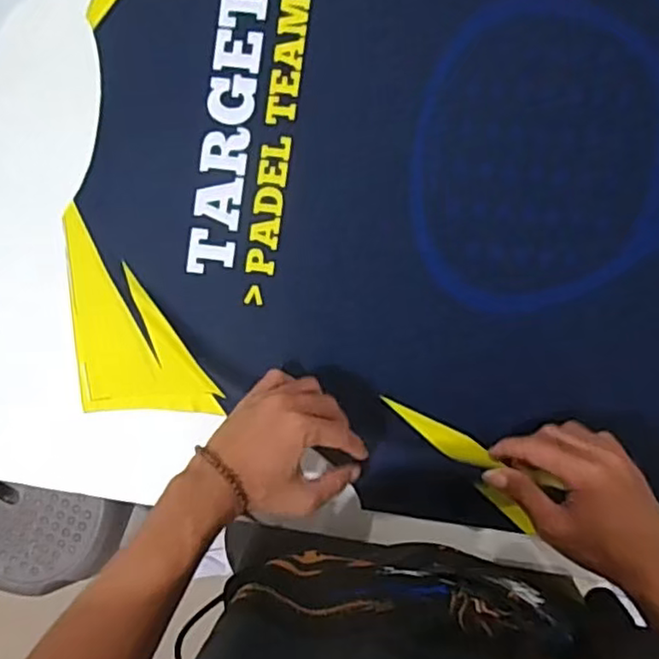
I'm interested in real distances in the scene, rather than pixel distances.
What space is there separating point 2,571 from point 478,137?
0.855 meters

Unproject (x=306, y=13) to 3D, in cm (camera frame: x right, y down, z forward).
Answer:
(-2.5, -26.8, 57.8)

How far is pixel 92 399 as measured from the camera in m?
0.567

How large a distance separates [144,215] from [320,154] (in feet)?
0.530

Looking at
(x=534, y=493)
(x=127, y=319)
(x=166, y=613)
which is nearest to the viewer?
(x=166, y=613)

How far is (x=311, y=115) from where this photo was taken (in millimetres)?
578

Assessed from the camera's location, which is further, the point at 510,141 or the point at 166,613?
the point at 510,141

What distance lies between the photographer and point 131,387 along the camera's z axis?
56.7 centimetres

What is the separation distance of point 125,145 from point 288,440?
299mm

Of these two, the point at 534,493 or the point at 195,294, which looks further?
the point at 195,294

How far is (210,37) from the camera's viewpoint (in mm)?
574

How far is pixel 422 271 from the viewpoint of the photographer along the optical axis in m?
0.583

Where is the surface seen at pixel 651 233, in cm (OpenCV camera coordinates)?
(26.1, -7.7, 58.5)

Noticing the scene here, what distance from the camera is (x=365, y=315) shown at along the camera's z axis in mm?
580

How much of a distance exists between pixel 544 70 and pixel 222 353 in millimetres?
360

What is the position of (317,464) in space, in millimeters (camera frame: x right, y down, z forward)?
(-14, 120, 569)

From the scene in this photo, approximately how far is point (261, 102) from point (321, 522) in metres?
0.368

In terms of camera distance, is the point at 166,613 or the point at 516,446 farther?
the point at 516,446

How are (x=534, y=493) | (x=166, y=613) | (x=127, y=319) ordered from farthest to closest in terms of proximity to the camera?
1. (x=127, y=319)
2. (x=534, y=493)
3. (x=166, y=613)

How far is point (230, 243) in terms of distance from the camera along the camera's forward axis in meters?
0.572

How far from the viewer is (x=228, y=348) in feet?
1.865

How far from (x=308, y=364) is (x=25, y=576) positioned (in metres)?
0.637

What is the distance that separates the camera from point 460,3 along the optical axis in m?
0.589
